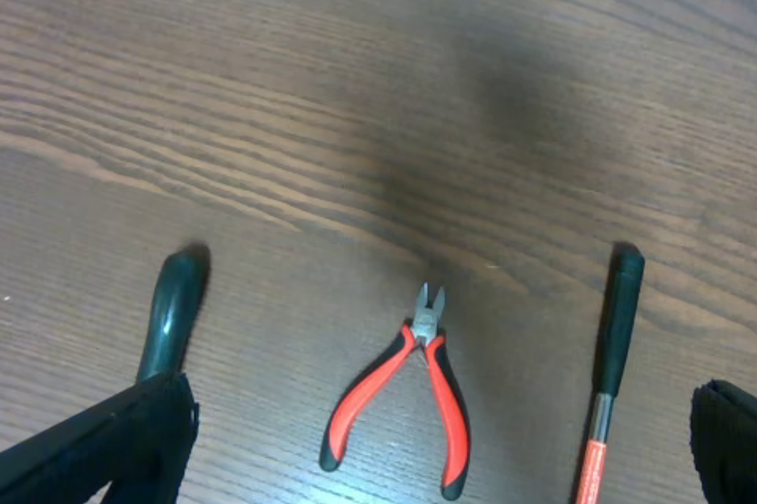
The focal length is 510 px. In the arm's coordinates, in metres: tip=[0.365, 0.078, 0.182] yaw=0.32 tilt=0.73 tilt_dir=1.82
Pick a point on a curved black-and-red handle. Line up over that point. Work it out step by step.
Curved black-and-red handle: pixel (372, 378)
Going straight down, the gripper lands at: (421, 380)
Gap right in the picture ≈ -0.026 m
Gap up in the picture ≈ 0.001 m
Picture right, in the arm's axes = (cos(yaw), sin(yaw)) = (cos(0.32), sin(0.32)) = (0.949, 0.315)
Picture up, in the arm's axes = (-sin(yaw), cos(yaw)) = (-0.315, 0.949)
Move = gap right × picture right + gap up × picture up = -0.026 × (0.949, 0.315) + 0.001 × (-0.315, 0.949) = (-0.025, -0.007) m
New position = tip + move = (0.365, 0.078) + (-0.025, -0.007) = (0.340, 0.071) m
Distance to move = √((-0.025)² + (-0.007)²) = 0.026 m
Lined up to begin with (within 0.02 m)? 0.026 ≥ 0.02, so no
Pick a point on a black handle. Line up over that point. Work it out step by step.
Black handle: pixel (183, 273)
Going straight down, the gripper lands at: (421, 380)
Gap right in the picture ≈ -0.127 m
Gap up in the picture ≈ 0.054 m
Picture right, in the arm's axes = (cos(yaw), sin(yaw)) = (cos(0.32), sin(0.32)) = (0.949, 0.315)
Picture up, in the arm's axes = (-sin(yaw), cos(yaw)) = (-0.315, 0.949)
Move = gap right × picture right + gap up × picture up = -0.127 × (0.949, 0.315) + 0.054 × (-0.315, 0.949) = (-0.138, 0.011) m
New position = tip + move = (0.365, 0.078) + (-0.138, 0.011) = (0.227, 0.089) m
Distance to move = √((-0.138)² + 0.011²) = 0.138 m
Lined up to begin with (within 0.02 m)? 0.138 ≥ 0.02, so no
